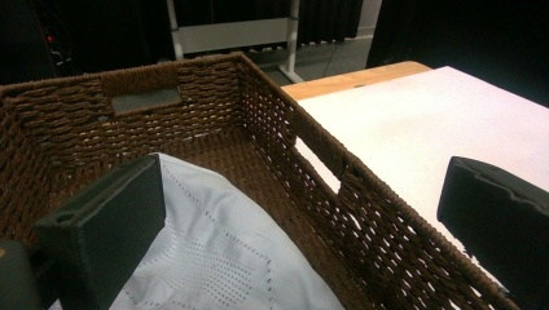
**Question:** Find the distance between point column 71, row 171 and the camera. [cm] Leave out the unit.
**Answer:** 34.7

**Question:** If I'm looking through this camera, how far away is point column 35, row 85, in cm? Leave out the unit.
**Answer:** 28.6

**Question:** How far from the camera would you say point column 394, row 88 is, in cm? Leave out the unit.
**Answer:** 58.0

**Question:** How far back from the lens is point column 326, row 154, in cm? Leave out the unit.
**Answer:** 24.1

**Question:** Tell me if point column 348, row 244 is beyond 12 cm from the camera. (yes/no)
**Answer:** yes

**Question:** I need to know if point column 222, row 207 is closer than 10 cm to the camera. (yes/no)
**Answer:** no

